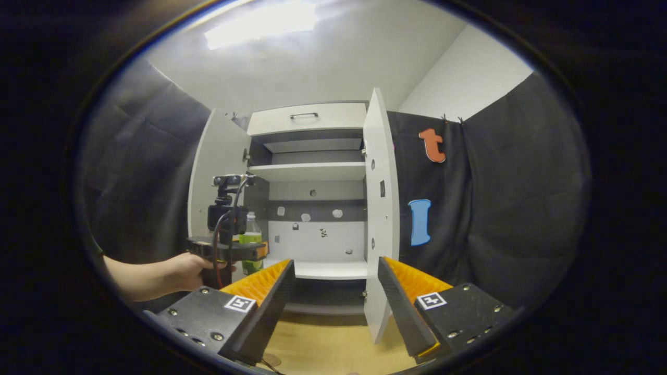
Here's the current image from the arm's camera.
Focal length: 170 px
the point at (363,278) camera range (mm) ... 565
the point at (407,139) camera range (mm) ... 965
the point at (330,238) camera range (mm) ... 835
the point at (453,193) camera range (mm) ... 898
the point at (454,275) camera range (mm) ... 816
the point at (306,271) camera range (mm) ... 633
